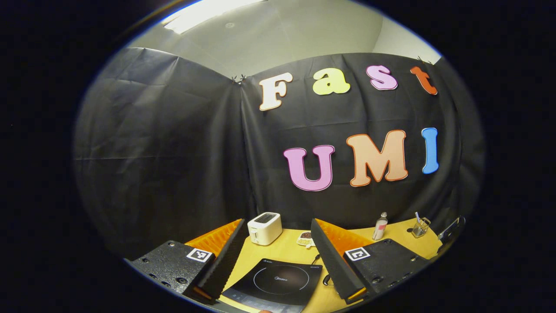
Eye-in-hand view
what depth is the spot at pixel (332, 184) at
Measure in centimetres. About 71.2cm.
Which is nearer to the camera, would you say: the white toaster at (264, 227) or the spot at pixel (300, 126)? The white toaster at (264, 227).
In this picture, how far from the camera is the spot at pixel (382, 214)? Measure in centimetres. About 47.1cm.
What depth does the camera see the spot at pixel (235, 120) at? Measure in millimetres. About 898mm.
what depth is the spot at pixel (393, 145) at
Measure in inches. About 20.6in.
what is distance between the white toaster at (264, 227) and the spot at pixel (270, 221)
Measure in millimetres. About 55mm.
